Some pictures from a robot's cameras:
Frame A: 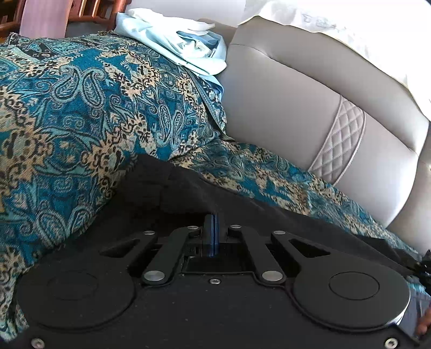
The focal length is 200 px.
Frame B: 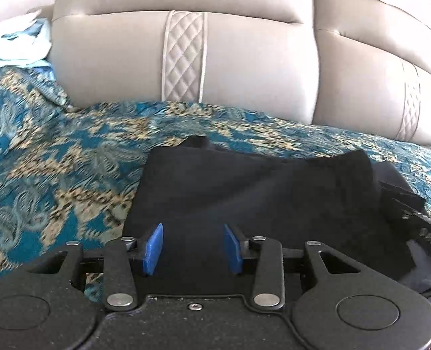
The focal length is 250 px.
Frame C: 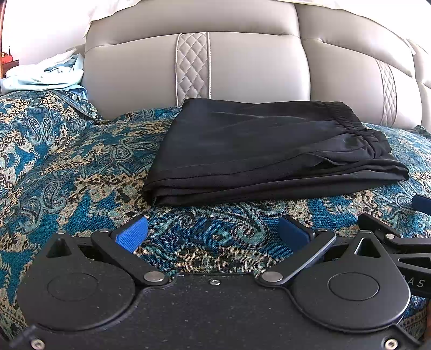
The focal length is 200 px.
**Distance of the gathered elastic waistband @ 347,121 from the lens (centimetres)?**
roughly 29.1 centimetres

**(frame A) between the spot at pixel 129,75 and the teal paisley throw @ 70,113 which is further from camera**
the spot at pixel 129,75

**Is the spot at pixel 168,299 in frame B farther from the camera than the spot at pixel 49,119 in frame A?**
no

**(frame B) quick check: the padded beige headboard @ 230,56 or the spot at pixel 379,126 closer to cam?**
the padded beige headboard @ 230,56

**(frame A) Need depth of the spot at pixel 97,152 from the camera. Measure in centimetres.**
roughly 20.8 centimetres

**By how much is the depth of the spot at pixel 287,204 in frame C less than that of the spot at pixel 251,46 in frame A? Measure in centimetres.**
29.1 centimetres

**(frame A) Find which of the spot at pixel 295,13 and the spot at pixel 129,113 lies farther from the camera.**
the spot at pixel 295,13

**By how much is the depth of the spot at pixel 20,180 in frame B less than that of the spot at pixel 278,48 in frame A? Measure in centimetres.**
19.5 centimetres

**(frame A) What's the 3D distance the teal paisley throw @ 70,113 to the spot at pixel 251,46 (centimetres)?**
roughly 49.2 centimetres

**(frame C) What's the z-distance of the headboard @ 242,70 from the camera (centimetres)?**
roughly 47.8 centimetres

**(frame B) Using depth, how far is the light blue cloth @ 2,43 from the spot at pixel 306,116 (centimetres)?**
roughly 81.2 centimetres

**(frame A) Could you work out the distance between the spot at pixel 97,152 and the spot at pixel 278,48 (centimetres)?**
roughly 50.7 centimetres

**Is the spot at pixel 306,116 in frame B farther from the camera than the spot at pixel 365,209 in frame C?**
yes

